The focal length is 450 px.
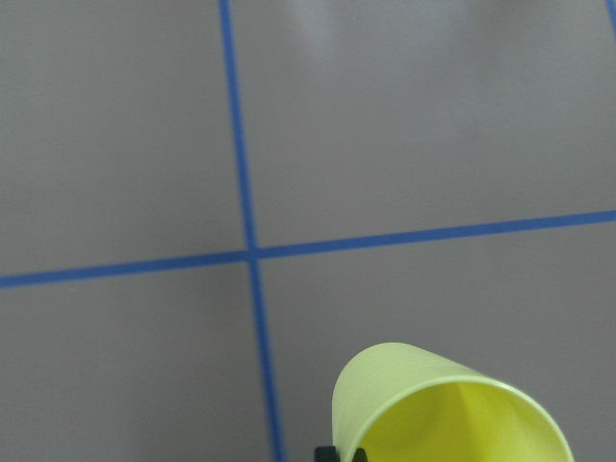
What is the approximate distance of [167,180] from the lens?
0.43 m

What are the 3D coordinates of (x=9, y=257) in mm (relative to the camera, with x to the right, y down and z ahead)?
(-280, 22, 418)

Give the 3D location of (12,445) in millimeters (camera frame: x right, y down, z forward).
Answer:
(-257, 183, 385)

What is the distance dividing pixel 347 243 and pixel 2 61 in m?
0.40

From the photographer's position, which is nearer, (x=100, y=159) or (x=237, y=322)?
(x=237, y=322)

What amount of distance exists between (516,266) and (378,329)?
14.2 cm

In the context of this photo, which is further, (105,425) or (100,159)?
(100,159)

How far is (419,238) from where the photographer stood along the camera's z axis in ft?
1.36

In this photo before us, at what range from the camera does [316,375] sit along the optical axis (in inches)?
15.52

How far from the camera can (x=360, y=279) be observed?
0.41 m

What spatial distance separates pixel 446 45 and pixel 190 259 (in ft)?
1.08

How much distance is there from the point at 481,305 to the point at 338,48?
285 millimetres

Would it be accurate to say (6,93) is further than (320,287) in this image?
Yes

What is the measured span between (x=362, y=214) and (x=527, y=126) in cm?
18.5

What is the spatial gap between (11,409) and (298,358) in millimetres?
258

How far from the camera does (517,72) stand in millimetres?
444

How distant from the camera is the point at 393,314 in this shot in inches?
15.91

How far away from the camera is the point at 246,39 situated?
0.45 meters

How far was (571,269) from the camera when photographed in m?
0.41

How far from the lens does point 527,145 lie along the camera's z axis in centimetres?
43.2

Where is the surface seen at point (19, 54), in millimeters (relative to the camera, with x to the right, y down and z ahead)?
(-296, -184, 456)
